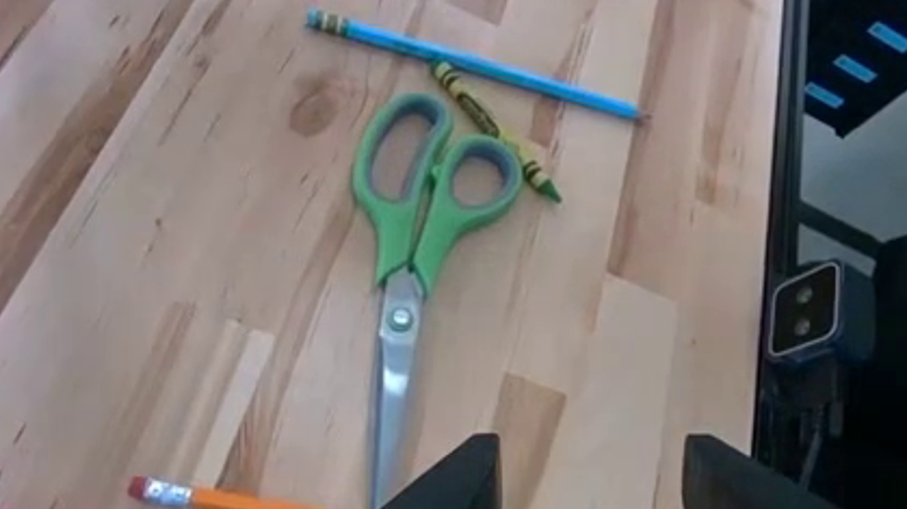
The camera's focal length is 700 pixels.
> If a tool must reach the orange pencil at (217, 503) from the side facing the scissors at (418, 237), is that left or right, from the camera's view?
right
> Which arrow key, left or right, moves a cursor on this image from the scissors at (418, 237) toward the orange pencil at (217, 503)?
left
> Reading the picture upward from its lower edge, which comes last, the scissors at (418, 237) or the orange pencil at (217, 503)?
the scissors
